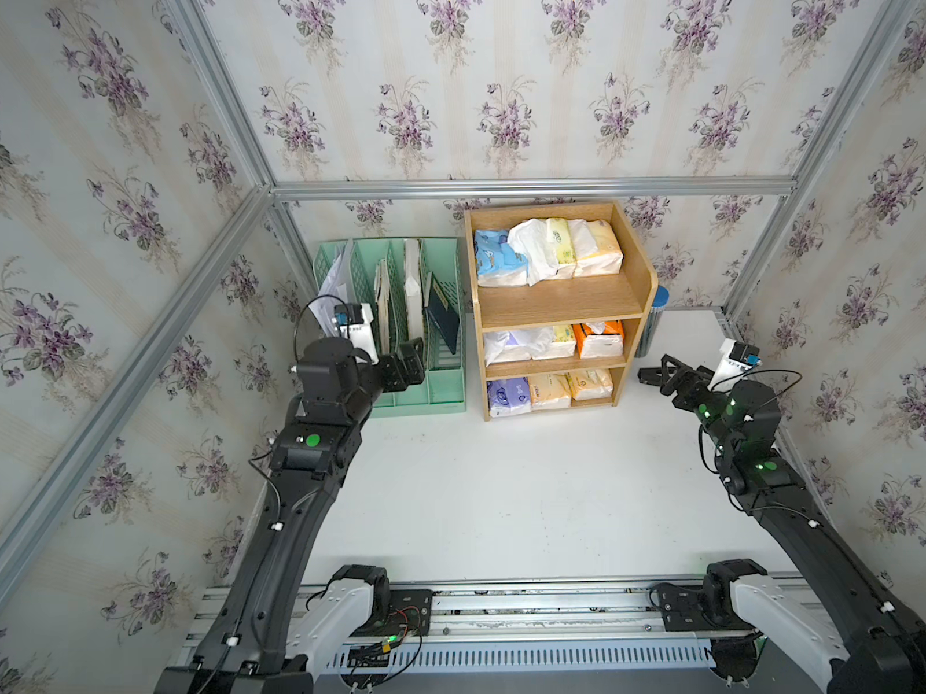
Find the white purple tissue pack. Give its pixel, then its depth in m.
(500, 346), 0.847 m
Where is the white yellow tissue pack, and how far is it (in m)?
(554, 341), 0.865 m
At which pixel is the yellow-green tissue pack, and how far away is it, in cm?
(547, 245), 81.7 cm
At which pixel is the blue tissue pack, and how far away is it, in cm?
(499, 265), 79.2 cm
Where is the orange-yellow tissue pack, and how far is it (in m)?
(597, 250), 0.812 m
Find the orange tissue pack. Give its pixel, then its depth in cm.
(614, 327), 85.8 cm
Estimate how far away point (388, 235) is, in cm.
108.5
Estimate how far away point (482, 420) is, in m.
1.000
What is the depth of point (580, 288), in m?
0.829
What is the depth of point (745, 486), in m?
0.576
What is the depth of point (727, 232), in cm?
108.7
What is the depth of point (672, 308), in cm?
126.6
